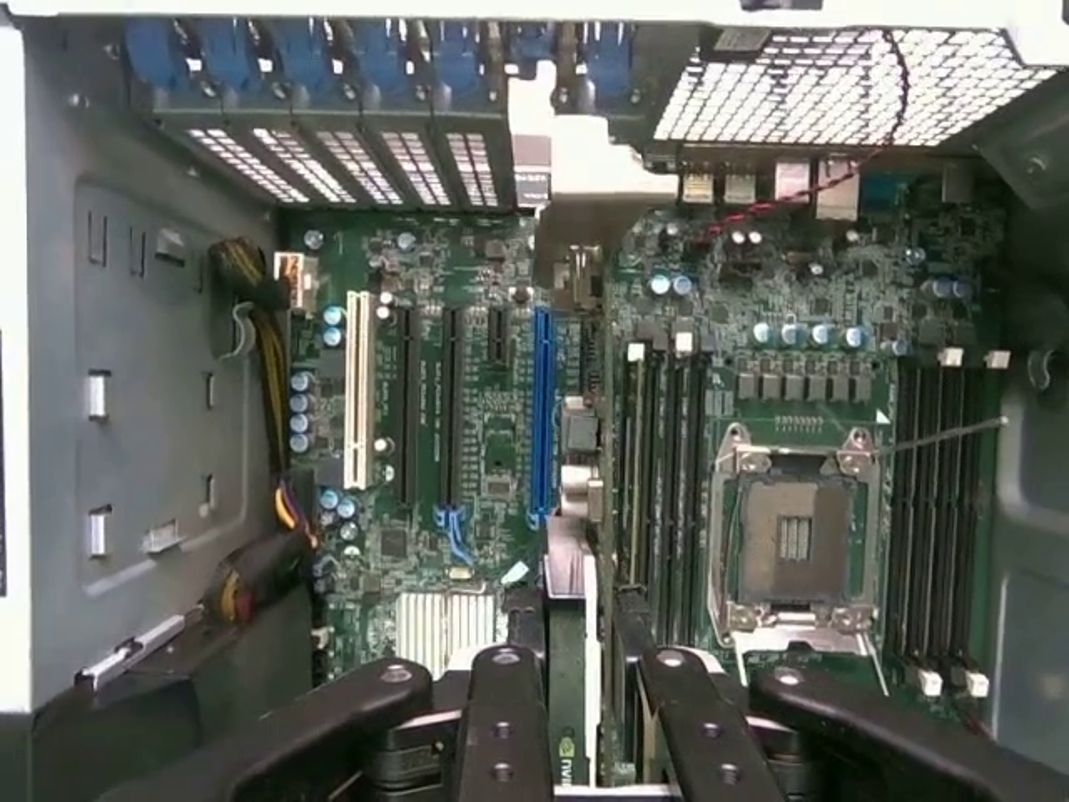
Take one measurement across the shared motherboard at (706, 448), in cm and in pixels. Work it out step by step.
True size: about 31.6 cm
Edges: (294, 463), (992, 439)
Size in pixels = sqrt((992 - 294)^2 + (463 - 439)^2) = 698 px
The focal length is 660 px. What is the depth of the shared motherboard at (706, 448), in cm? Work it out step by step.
Depth = focal length * true size / size in pixels = 660 * 31.6 / 698 = 29.9 cm
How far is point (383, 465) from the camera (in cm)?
29.7
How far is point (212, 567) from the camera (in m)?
0.25
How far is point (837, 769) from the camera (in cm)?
9.2
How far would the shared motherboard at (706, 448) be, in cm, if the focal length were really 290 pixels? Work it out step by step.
Depth = focal length * true size / size in pixels = 290 * 31.6 / 698 = 13.1 cm
